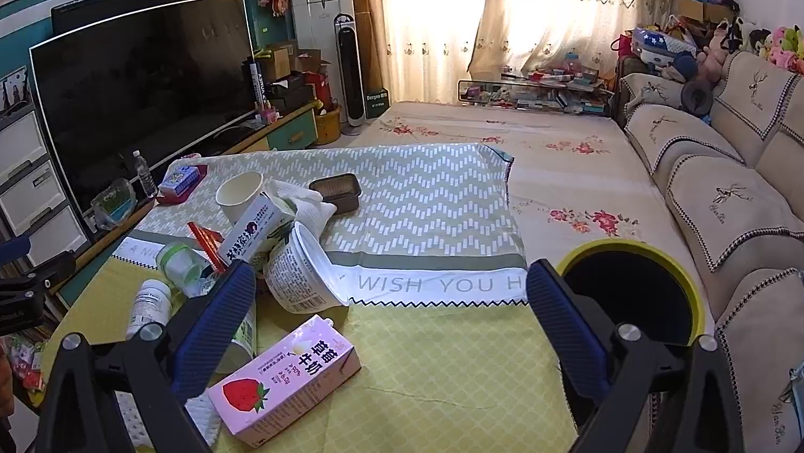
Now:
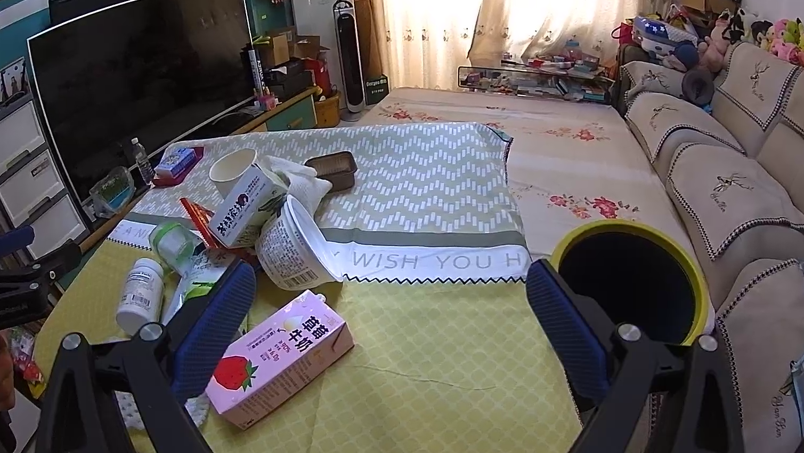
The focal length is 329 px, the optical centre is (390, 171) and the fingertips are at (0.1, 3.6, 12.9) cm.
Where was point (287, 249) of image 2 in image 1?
[296, 275]
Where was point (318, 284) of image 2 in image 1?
[325, 308]
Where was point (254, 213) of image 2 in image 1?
[263, 241]
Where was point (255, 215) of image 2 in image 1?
[264, 242]
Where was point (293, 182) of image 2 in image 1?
[300, 208]
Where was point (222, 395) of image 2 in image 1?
[236, 417]
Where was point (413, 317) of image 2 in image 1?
[417, 339]
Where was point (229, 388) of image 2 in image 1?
[242, 409]
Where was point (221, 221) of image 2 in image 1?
[231, 247]
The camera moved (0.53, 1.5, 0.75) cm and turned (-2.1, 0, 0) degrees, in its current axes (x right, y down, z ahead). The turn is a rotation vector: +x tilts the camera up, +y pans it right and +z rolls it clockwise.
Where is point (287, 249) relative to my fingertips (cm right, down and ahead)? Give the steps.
Same point in image 1: (296, 275)
Lens distortion: too large to triangulate
Depth by eye: about 25.8 cm
Right of the camera: about -8.5 cm
Down from the camera: about 6.4 cm
From the fingertips = (right, down, depth) - fingertips = (-8.5, 6.4, 25.8) - (0.1, 3.6, 12.9) = (-8.6, 2.8, 12.9) cm
Between the fingers? no
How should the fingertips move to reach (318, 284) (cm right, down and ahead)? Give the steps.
Same point in image 1: (325, 308)
Lens distortion: too large to triangulate
Depth by eye: about 27.6 cm
Right of the camera: about -6.4 cm
Down from the camera: about 10.1 cm
From the fingertips = (right, down, depth) - fingertips = (-6.4, 10.1, 27.6) - (0.1, 3.6, 12.9) = (-6.5, 6.5, 14.7) cm
Between the fingers? no
